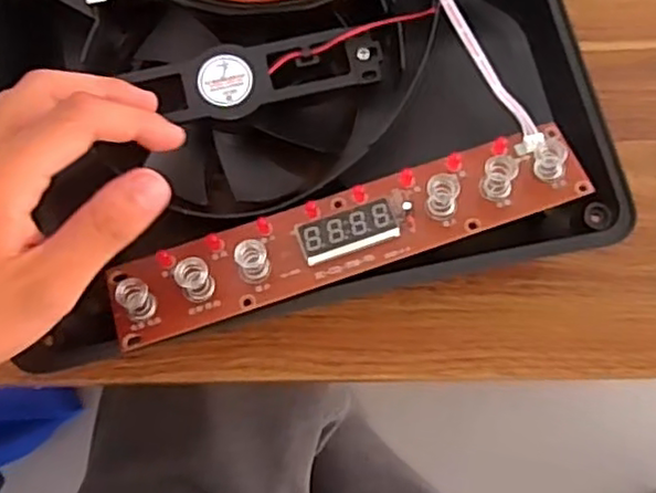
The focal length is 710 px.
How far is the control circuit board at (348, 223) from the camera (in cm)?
30.2
